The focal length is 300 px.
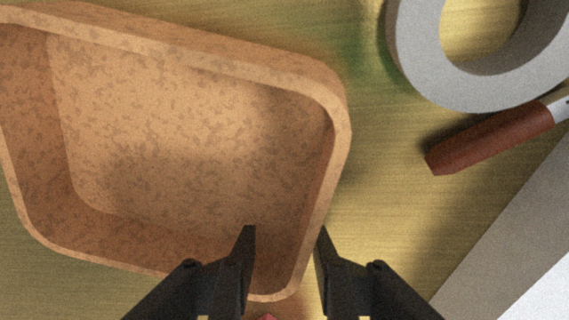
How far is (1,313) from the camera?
233 mm

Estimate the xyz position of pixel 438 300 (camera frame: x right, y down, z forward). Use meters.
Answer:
(0.082, 0.074, 0.161)

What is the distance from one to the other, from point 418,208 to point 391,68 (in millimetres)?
66

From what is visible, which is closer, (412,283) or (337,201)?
(337,201)

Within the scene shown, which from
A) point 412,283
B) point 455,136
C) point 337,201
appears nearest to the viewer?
point 455,136

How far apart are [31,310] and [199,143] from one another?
8.38 inches

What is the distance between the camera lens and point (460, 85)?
9.3cm

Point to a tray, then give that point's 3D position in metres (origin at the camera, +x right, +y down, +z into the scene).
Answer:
(165, 141), at (-0.052, -0.008, 0.135)

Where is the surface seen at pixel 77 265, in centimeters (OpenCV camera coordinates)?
(-13.0, 6.6, 19.2)

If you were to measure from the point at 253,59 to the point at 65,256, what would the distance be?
0.183m

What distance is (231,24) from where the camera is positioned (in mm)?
110

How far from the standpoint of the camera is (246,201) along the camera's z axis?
146mm

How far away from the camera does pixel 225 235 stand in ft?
0.520

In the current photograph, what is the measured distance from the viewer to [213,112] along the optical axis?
125 mm

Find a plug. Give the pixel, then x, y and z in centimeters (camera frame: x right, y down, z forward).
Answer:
(499, 133), at (7.5, -0.9, 10.6)

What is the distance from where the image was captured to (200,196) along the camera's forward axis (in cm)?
14.7

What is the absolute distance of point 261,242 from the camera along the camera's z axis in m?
0.158

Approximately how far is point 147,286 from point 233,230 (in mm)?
84
